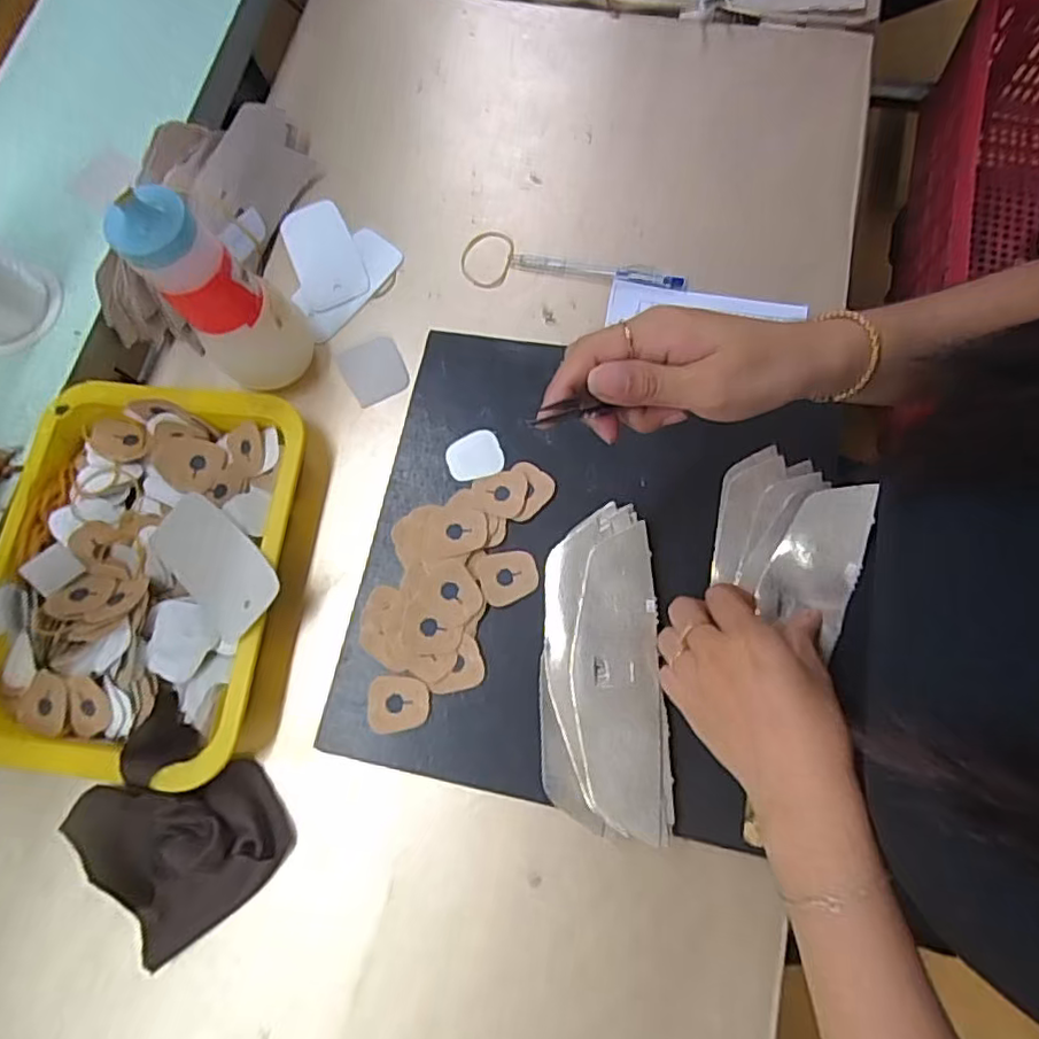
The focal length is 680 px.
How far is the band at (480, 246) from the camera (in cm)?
55.5
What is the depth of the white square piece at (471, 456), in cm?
47.8
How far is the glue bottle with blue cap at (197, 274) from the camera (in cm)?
44.5
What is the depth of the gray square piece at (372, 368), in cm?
52.8
